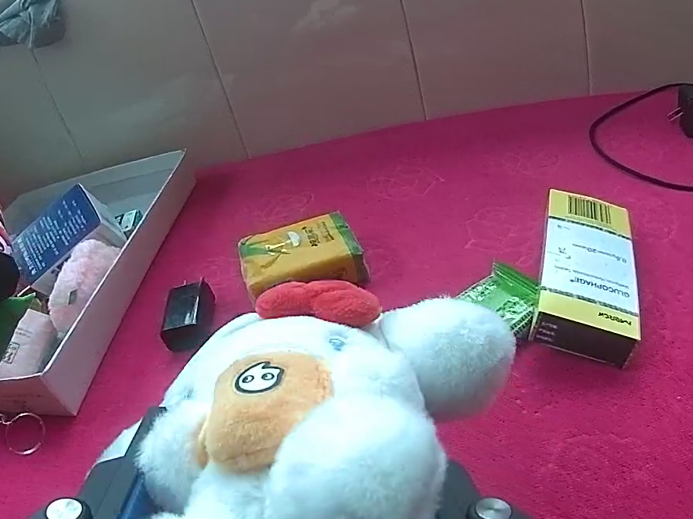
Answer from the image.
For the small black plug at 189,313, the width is 3.3 cm.
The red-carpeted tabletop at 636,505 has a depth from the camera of 14.4 cm.
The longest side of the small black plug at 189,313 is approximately 4.9 cm.
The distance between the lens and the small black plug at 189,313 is 30.0 cm.
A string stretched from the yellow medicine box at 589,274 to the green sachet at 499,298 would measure 5.2 cm.
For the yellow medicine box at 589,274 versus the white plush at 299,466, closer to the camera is the white plush.
